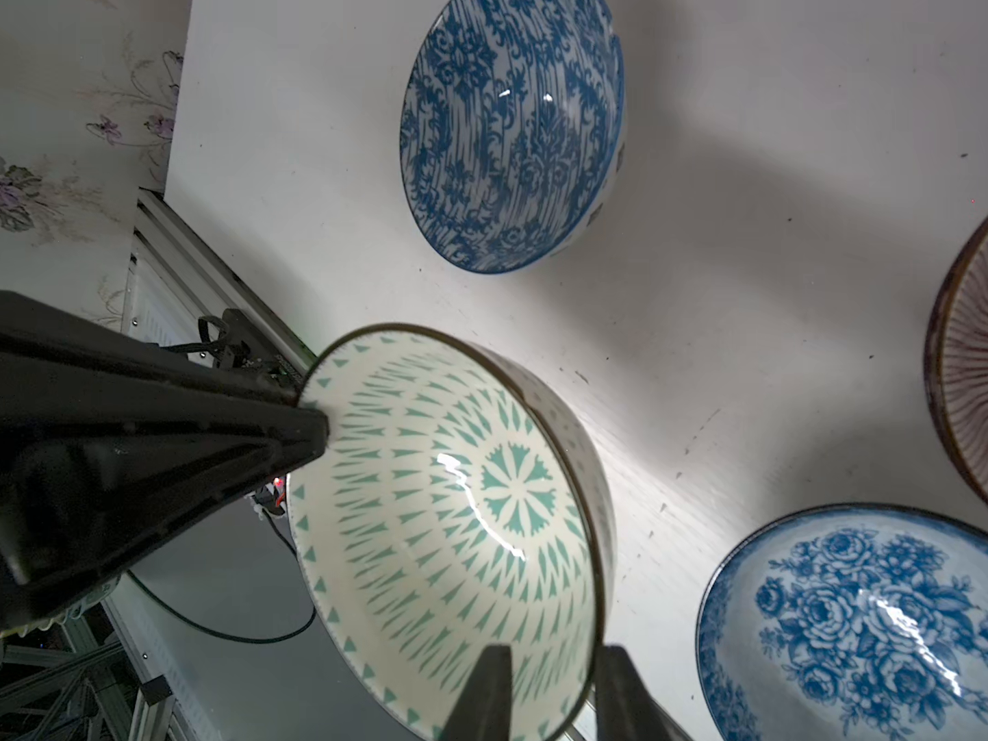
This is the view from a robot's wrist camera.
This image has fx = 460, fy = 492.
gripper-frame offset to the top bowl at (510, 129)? Seen from the gripper's frame, the fingertips reach the top bowl at (510, 129) by moving 1.9 cm left, 10.2 cm up and 21.3 cm forward.
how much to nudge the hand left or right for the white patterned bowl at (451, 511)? To line the gripper up with the white patterned bowl at (451, 511), it needs to move 3.5 cm left.
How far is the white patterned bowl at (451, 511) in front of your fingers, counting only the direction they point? The gripper's remaining advance to be level with the white patterned bowl at (451, 511) is 7.6 cm.
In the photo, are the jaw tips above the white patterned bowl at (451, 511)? No.
